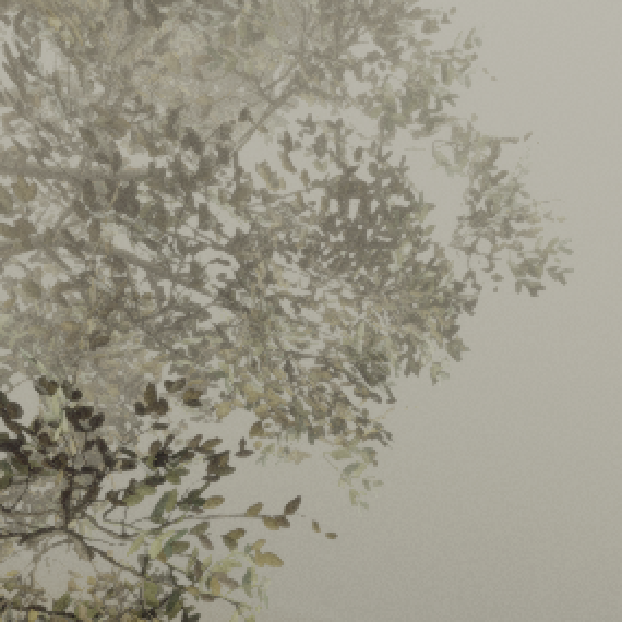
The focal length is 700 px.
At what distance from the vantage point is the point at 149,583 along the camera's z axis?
5.68 metres

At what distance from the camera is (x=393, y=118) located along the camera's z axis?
23.2 ft

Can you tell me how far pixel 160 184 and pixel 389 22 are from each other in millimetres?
3105

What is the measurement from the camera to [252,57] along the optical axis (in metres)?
6.74

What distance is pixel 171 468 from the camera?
538 cm

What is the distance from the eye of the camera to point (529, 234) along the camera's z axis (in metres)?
8.42

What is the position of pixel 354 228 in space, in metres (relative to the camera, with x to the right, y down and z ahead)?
(0.49, -0.89, 7.28)

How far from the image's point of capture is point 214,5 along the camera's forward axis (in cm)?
691

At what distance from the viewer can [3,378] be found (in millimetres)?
10826

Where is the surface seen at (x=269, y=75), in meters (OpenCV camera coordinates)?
(-0.70, -4.38, 12.80)

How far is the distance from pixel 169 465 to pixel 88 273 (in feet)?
8.45

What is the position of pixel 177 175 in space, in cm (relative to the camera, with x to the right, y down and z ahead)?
(-133, -143, 732)

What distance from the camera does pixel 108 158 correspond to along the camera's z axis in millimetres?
7004

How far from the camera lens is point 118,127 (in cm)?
673
